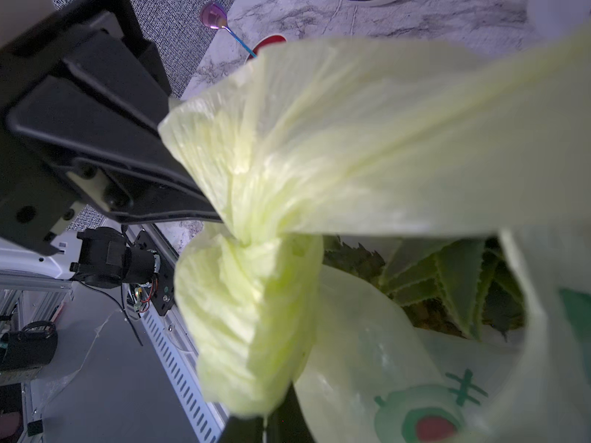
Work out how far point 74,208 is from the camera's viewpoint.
roughly 0.098 m
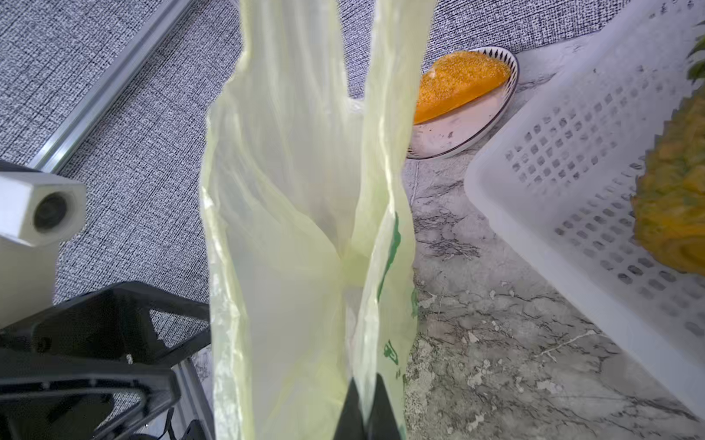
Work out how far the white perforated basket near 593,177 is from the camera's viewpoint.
roughly 0.285 m
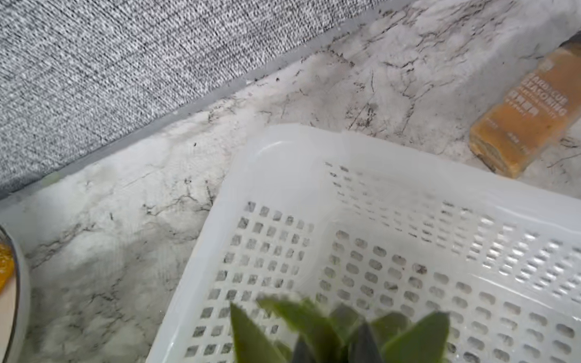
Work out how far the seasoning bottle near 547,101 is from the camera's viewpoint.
roughly 0.215 m
